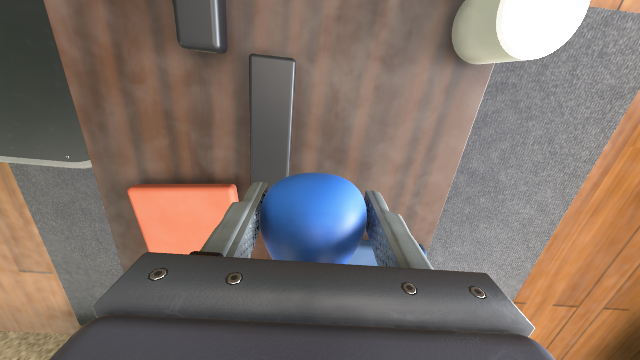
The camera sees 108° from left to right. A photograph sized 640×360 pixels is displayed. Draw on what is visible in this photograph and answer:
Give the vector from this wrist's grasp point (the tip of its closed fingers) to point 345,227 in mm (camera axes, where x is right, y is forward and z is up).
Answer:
(16, -44, -11)

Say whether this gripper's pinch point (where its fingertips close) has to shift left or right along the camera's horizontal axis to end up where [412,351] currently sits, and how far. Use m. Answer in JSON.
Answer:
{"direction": "right", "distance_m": 0.023}

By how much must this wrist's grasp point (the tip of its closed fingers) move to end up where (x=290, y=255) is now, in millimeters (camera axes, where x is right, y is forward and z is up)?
(-12, -47, -24)

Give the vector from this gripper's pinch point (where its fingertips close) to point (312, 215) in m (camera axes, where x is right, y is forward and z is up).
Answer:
(-0.001, -0.047, -0.004)

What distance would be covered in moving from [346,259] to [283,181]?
0.06 metres

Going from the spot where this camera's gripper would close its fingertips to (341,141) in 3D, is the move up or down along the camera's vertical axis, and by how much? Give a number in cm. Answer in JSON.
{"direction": "up", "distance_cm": 7.0}

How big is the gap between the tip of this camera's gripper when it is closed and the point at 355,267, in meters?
0.09

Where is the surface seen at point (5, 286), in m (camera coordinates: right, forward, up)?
(-1.340, 1.003, -0.454)

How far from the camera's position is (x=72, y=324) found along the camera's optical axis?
110.2cm

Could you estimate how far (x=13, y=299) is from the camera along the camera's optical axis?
1.03 metres

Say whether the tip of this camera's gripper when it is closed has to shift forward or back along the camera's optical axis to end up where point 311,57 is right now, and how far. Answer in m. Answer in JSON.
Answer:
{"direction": "forward", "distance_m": 0.140}

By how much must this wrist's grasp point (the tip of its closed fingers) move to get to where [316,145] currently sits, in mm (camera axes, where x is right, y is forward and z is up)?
(-3, 186, 64)

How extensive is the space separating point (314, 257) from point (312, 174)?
0.155 ft

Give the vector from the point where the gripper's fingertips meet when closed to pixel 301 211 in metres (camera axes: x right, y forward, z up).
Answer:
(-0.007, -0.046, -0.002)

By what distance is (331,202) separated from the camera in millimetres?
120

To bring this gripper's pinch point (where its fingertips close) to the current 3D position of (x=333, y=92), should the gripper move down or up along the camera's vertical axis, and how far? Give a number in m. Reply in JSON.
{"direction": "up", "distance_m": 0.132}

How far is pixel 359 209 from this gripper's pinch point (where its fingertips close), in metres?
0.04

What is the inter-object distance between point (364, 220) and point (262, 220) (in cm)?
5.7

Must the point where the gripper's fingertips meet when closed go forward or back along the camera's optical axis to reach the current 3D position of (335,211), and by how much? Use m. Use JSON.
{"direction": "back", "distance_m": 0.045}

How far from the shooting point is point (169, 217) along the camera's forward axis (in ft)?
1.20
